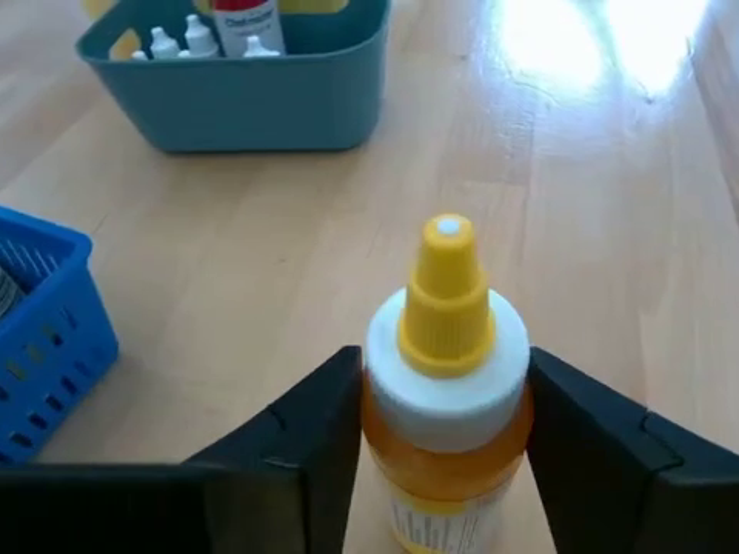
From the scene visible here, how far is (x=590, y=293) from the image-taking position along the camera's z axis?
0.657ft

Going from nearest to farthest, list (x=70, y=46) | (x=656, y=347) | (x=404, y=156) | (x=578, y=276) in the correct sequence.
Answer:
(x=656, y=347) < (x=578, y=276) < (x=404, y=156) < (x=70, y=46)

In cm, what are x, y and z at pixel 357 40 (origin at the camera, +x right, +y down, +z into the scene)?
(-0.7, -14.1, 29.9)

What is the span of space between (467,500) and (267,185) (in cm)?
20.7

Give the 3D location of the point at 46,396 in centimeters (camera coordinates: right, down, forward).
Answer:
(-10.8, 4.0, 17.1)

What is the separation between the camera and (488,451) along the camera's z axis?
0.283 ft

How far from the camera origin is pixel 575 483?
0.075 meters

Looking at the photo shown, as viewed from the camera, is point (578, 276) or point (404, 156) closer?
point (578, 276)

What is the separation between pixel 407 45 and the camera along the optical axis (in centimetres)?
35.2

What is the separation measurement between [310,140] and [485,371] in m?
0.210

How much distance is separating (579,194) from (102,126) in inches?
11.23

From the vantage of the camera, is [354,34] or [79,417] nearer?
[79,417]

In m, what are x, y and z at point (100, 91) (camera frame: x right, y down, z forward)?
(-0.183, -0.127, 0.348)

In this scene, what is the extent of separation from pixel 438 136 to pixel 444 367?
22.2 cm

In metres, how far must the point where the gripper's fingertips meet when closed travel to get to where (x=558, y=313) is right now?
0.106

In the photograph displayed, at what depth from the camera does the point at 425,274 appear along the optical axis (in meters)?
0.074

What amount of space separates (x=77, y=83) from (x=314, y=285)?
0.876 feet

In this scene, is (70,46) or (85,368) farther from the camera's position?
(70,46)

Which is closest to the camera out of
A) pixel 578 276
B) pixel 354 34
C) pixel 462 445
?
pixel 462 445

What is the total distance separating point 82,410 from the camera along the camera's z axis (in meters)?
0.189

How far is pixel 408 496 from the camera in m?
0.096

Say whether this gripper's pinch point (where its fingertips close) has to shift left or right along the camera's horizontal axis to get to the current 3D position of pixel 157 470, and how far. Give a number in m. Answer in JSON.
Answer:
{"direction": "left", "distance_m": 0.030}

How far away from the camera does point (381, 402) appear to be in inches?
3.37

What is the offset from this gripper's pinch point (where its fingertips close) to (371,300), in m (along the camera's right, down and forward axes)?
(-0.014, -0.010, 0.100)

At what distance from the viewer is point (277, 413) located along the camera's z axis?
0.239 ft

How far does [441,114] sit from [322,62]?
91 millimetres

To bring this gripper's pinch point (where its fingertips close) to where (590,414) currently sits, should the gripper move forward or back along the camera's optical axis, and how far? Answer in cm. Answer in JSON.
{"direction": "back", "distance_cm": 3.8}
